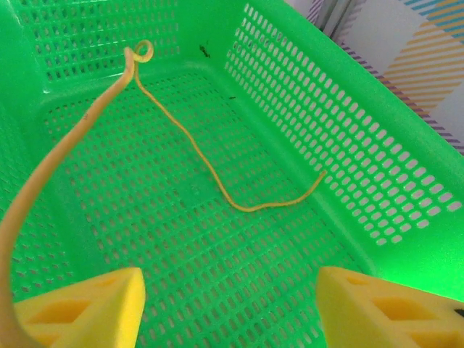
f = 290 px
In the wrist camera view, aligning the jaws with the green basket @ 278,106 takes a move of 47 mm right and 12 mm up.
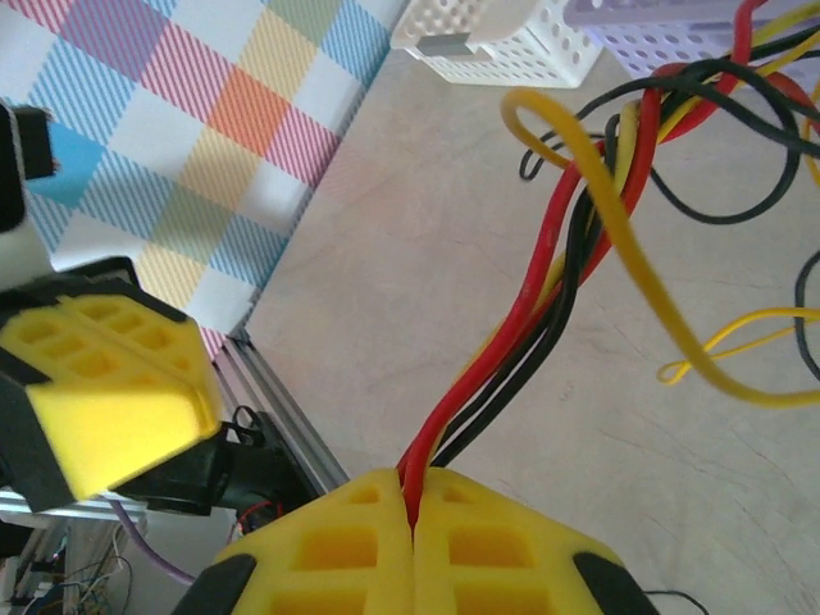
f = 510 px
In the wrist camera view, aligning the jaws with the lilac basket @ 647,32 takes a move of 137 mm right and 89 mm up.
